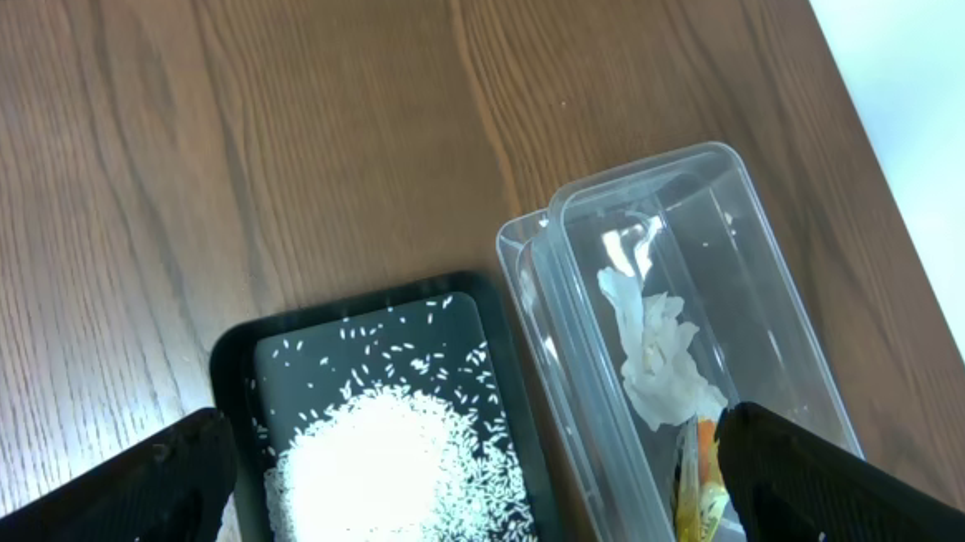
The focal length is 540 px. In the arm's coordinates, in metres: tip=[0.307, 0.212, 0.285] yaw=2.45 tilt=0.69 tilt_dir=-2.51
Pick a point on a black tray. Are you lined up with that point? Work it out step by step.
Black tray: pixel (242, 367)
Spot straight below the gripper: (384, 375)
Error right in the image ≈ -0.095 m
Error up in the image ≈ 0.005 m
Image right, in the arm's axes = (cos(yaw), sin(yaw)) = (cos(2.45), sin(2.45)) = (-0.770, 0.638)
Image up, in the arm's axes = (-sin(yaw), cos(yaw)) = (-0.638, -0.770)
Move = error right × image right + error up × image up = -0.095 × (-0.770, 0.638) + 0.005 × (-0.638, -0.770) = (0.070, -0.064) m
New position = tip + move = (0.307, 0.212) + (0.070, -0.064) = (0.377, 0.148) m
Length of the move = √(0.070² + (-0.064)²) = 0.095 m
Lined up (within 0.02 m)? 0.095 ≥ 0.02, so no
